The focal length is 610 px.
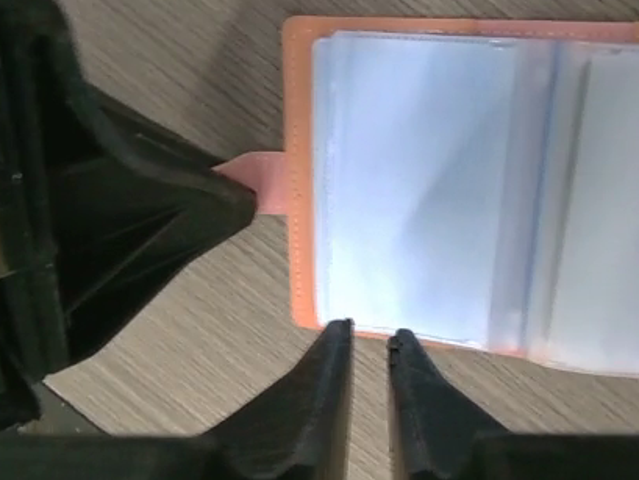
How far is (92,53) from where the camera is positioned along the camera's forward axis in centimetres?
22.2

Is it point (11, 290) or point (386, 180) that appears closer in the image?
point (11, 290)

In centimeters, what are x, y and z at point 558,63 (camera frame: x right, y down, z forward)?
(6.6, -4.9, 16.5)

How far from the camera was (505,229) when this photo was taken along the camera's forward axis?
18.0 cm

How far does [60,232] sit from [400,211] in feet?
0.32

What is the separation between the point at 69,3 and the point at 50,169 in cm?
12.2

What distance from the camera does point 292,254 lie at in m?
0.21

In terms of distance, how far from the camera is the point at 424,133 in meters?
0.18

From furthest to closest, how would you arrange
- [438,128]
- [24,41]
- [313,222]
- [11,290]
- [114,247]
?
1. [313,222]
2. [438,128]
3. [114,247]
4. [11,290]
5. [24,41]

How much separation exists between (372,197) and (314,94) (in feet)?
0.12

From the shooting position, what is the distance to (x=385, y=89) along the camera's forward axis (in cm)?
18.3

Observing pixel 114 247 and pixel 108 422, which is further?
pixel 108 422

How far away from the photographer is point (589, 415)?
0.641ft

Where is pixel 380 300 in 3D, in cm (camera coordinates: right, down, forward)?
(2.1, 2.0, 20.3)

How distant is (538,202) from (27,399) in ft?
0.47

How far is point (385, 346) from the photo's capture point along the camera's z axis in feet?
0.71

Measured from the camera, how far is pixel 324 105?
0.628 feet

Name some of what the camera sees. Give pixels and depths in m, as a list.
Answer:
- card holder (547, 202): 0.176 m
